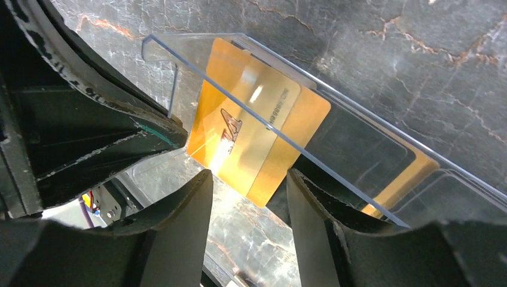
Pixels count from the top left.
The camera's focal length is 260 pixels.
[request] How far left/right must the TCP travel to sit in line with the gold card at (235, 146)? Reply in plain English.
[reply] Measured sideways from the fingers, the position of the gold card at (235, 146) is 0.9 cm left.
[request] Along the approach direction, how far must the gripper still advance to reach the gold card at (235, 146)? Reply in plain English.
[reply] The forward offset of the gold card at (235, 146) from the gripper's fingertips along the tool axis is 1.5 cm.
